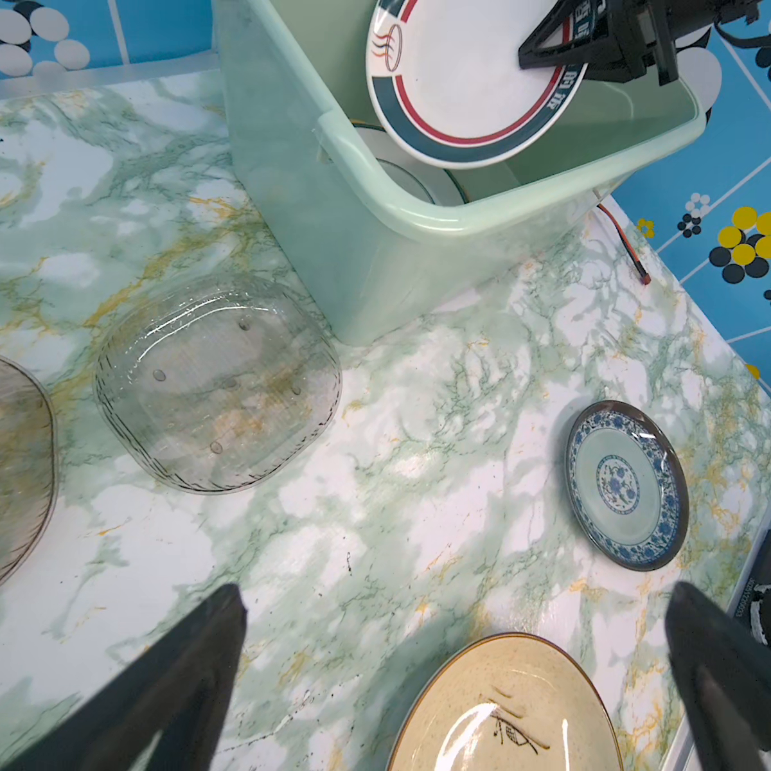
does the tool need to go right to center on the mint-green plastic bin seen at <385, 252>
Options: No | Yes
No
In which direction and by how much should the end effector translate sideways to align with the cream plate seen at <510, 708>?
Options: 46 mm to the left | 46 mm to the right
46 mm to the right
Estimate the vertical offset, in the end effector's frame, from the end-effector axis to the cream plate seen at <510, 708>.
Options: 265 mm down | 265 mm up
265 mm down
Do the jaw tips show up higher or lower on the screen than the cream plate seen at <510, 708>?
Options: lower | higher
higher
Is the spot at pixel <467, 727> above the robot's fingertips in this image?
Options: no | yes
no
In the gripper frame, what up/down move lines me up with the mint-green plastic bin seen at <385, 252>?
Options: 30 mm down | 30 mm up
30 mm up
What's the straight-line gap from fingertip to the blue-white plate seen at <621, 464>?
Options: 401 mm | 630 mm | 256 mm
401 mm
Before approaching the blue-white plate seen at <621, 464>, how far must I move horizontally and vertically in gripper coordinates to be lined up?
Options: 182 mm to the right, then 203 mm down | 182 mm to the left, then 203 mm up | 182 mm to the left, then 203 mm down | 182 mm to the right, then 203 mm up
182 mm to the right, then 203 mm down
